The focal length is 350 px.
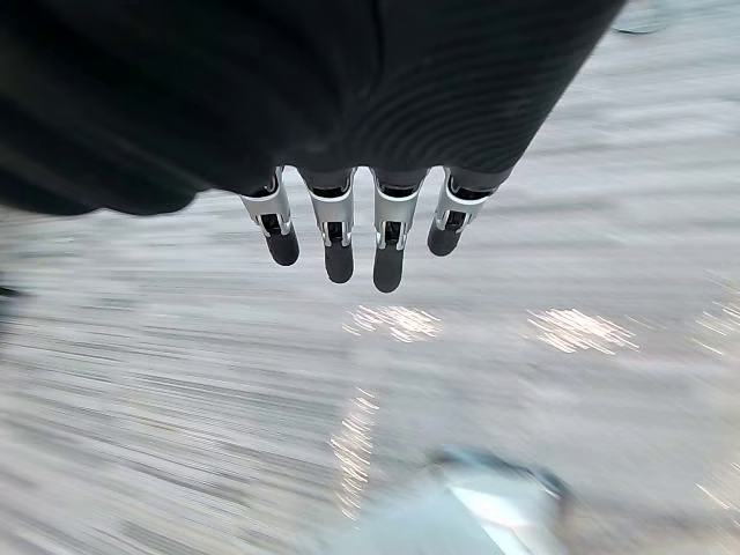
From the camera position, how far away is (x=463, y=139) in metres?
0.061

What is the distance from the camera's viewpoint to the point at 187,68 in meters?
0.043

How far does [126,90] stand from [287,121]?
20mm

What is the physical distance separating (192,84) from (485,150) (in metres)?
0.049

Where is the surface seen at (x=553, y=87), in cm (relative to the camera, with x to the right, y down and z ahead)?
(2.9, -3.1, 5.3)

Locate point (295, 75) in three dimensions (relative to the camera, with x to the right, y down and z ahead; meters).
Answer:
(-0.009, -0.029, 0.047)

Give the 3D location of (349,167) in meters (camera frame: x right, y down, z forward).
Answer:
(-0.002, -0.024, 0.068)

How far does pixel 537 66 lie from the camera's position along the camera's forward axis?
48mm

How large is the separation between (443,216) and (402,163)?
9.0cm

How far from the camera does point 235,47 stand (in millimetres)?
41

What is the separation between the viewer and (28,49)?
3.5 cm

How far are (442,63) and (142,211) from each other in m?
0.056

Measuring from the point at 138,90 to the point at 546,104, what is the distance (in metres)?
0.060

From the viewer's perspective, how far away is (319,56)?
45mm

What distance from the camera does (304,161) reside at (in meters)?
0.064

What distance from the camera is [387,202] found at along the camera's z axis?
0.408 feet

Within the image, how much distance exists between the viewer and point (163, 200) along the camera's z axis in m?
0.062

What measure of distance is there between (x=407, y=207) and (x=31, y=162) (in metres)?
0.110
